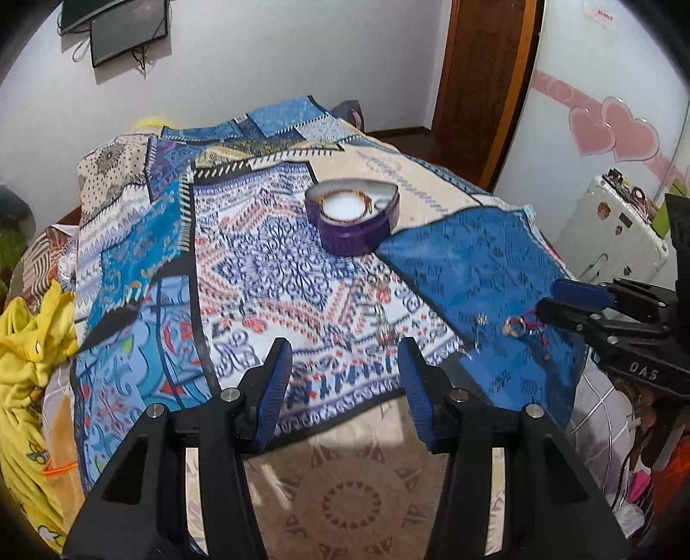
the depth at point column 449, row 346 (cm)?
Roughly 17 cm
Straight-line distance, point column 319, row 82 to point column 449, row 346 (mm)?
Roughly 1680 mm
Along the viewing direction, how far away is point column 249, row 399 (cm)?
Roughly 8 cm
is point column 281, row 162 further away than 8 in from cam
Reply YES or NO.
YES
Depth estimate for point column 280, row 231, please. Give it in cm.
Roughly 27 cm
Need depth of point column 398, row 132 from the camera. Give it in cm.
Roughly 193 cm
